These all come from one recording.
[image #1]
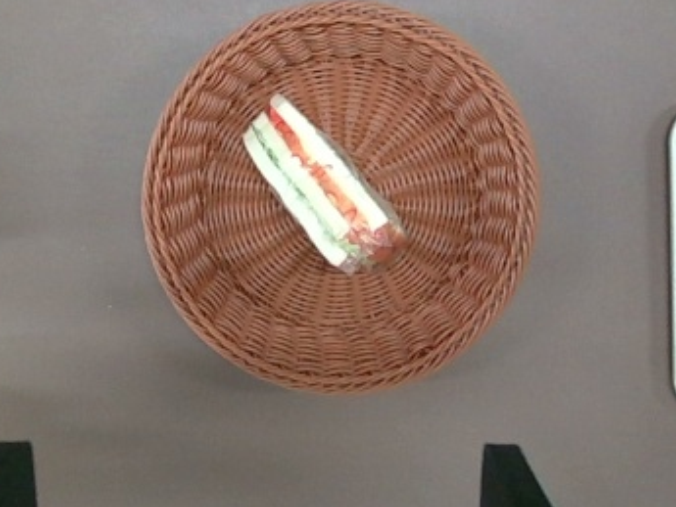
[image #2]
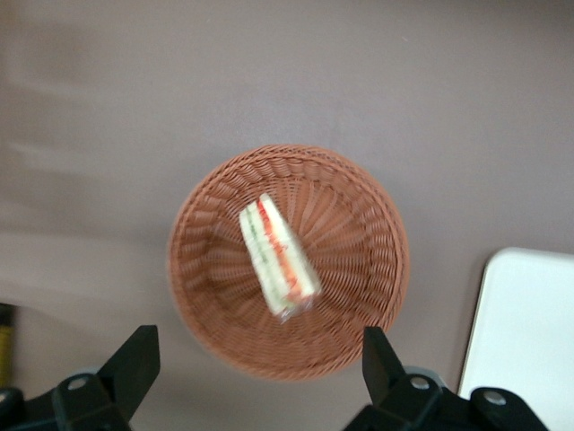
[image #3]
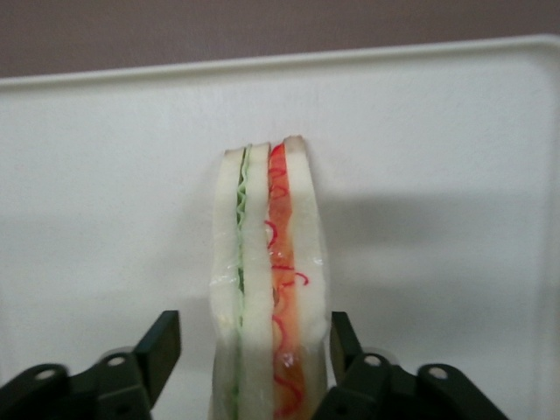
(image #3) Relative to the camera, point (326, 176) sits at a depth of 8 inches.
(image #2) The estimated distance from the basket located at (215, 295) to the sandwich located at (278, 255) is 6 inches.
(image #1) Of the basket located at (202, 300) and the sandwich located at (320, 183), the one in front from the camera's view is the sandwich.
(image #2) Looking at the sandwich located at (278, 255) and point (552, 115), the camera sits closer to the sandwich located at (278, 255).
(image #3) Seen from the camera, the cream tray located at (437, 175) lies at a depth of 8 inches.
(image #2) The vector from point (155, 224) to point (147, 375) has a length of 14 inches.
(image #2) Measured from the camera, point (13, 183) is 18 inches away.
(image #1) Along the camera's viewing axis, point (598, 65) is 24 inches out.
